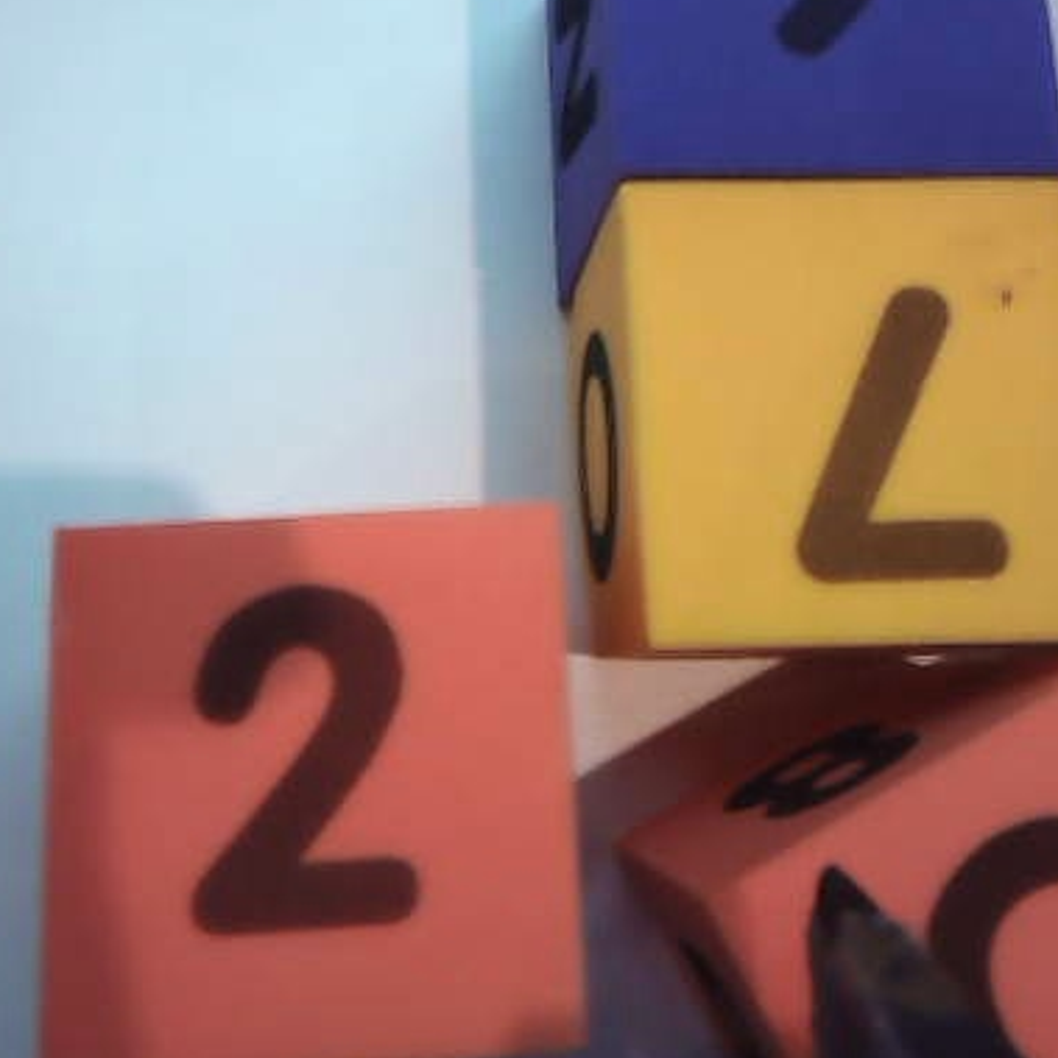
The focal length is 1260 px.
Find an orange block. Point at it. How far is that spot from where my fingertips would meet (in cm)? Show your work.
Where the fingertips would meet: at (354, 913), depth ≈ 9.5 cm
Orange block: at (316, 861), depth ≈ 11.8 cm
Ahead = object depth − fingertip depth = 11.8 − 9.5 = 2.3 cm
Right of the fingertips ≈ -0.6 cm
Down from the fingertips ≈ 0.4 cm
Total distance = √(ahead² + right² + down²) = √(2.3² + (-0.6)² + 0.4²) = 2.4 cm
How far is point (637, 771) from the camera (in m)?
0.17
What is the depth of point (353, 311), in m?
0.18
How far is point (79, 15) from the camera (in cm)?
19.0
